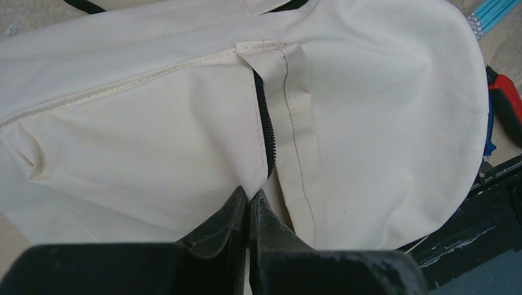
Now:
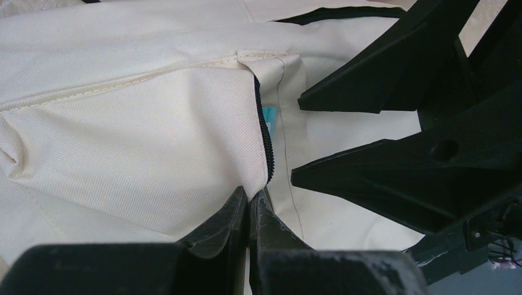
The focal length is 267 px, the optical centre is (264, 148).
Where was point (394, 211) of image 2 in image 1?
moved
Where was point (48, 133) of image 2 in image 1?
[57, 135]
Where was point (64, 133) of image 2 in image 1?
[70, 133]
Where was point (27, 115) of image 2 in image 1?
[37, 121]
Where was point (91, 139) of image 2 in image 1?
[94, 136]
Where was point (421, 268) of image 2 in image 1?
[465, 248]
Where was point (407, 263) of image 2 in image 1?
on the gripper
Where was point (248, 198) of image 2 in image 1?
on the gripper
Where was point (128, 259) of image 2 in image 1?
on the gripper
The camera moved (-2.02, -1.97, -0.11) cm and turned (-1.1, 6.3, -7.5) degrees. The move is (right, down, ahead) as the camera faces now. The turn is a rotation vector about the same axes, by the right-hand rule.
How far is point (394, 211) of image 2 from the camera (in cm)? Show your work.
In image 1: it moved, so can't triangulate
Depth ≈ 13.2 cm
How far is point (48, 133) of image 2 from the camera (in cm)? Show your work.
In image 1: (57, 135)
Lens distortion: small
With the camera's turn undone = (57, 135) rotated by (1.1, -6.3, 7.5) degrees = (9, 97)
Parallax in x = 9 - 48 = -39 px
Pixels from centre = 9 - 264 = -255 px
Depth = (focal length × move right - pixels from centre × move ahead) / parallax = (267 × (-2.02) - (-255) × (-0.11)) / (-39) = (-539.34 - 28.05) / (-39) = -567.39 / (-39) = 14.5 cm
